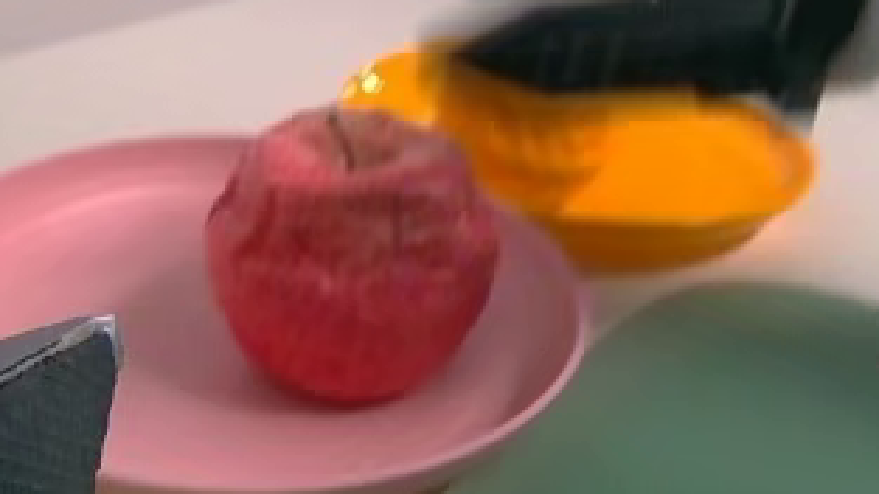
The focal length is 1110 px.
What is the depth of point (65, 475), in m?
0.088
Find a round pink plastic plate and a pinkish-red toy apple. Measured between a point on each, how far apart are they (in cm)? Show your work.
Round pink plastic plate: pixel (82, 234), depth ≈ 37.2 cm
Pinkish-red toy apple: pixel (352, 228), depth ≈ 28.4 cm
Difference across the image ≈ 9.5 cm
Depth difference = 37.2 - 28.4 = 8.8 cm
Total distance = √(difference across the image² + depth difference²) = √(9.5² + 8.8²) = 12.9 cm
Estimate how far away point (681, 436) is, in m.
0.301
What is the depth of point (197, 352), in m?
0.319
